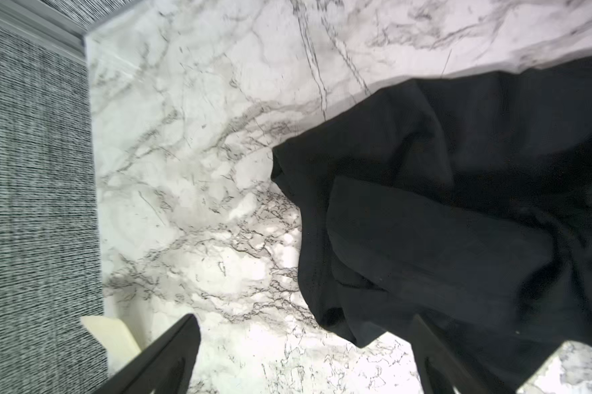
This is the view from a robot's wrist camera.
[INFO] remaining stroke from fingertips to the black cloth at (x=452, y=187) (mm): 104
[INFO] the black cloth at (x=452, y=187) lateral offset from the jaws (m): 0.122 to the right
